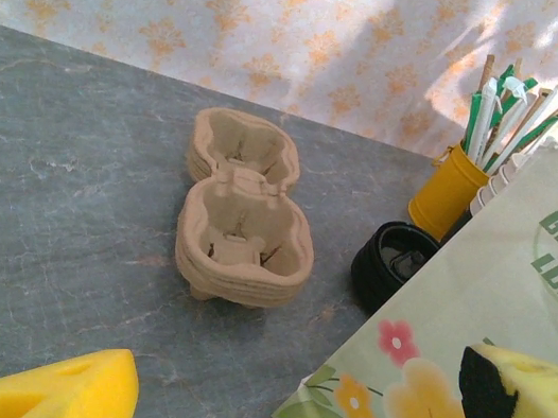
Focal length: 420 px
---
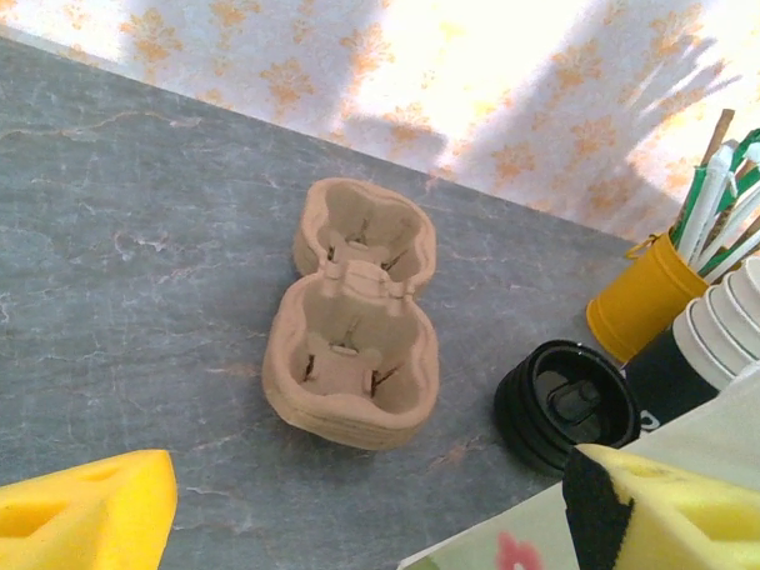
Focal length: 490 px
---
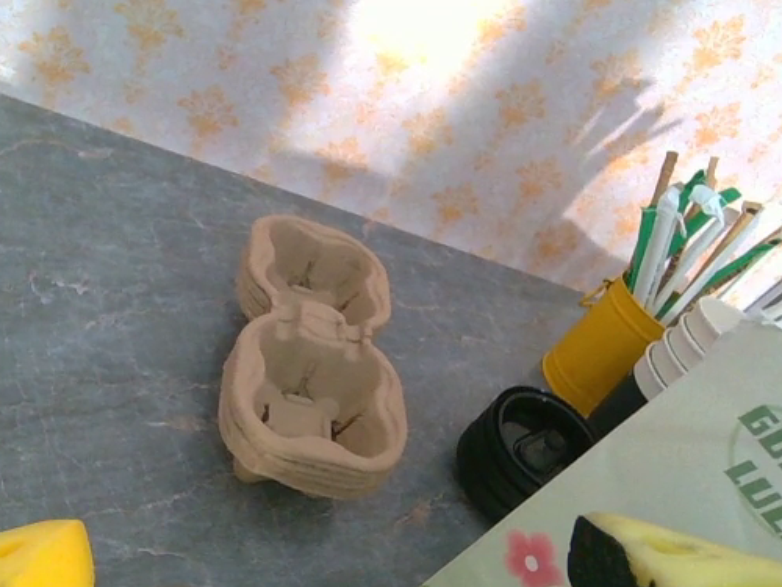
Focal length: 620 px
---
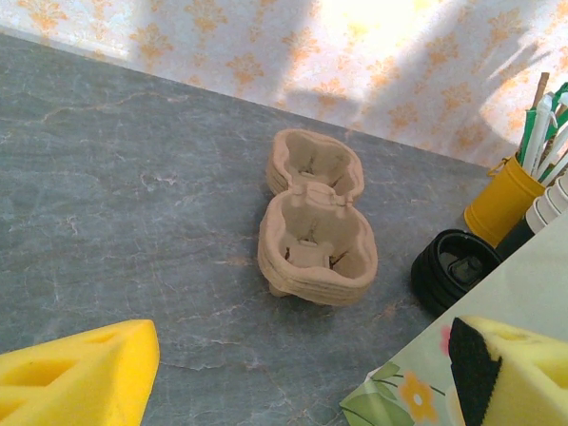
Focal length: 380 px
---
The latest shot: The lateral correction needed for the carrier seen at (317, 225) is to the right.
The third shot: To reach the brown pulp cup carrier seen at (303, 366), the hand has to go left.
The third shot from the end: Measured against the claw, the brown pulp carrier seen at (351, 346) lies left.
